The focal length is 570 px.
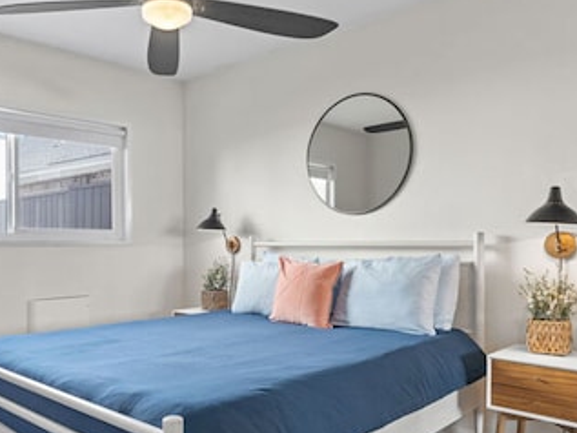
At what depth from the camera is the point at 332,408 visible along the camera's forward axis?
2.00 m

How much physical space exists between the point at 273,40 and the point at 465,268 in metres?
2.01

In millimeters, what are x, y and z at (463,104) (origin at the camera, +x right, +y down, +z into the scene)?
(965, -621, 3393)

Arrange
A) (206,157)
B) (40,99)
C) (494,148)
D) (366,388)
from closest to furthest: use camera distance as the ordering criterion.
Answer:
1. (366,388)
2. (494,148)
3. (40,99)
4. (206,157)

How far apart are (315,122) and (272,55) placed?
691mm

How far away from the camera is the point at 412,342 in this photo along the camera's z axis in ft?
8.94

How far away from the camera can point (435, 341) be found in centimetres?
283

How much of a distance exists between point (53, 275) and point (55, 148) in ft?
3.15

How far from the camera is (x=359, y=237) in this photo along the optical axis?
3.76 m

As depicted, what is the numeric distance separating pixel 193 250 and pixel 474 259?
2.40m

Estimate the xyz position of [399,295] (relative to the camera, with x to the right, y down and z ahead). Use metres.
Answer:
(0.57, 0.42, 3.08)

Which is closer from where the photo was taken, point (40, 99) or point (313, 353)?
point (313, 353)

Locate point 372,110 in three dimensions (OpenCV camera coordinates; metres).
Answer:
(0.51, -0.67, 3.76)

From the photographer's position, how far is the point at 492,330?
322 cm

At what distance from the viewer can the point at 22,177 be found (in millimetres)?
3880

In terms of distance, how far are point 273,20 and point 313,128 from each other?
1.55m

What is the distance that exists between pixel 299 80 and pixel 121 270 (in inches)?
78.2

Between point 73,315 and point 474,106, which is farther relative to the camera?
point 73,315

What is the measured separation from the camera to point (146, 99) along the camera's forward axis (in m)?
4.65

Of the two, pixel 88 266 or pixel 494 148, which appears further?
pixel 88 266

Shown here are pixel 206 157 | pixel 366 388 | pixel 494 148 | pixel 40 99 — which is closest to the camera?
pixel 366 388

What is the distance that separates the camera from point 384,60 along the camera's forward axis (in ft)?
12.2

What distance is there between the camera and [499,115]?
10.7 feet
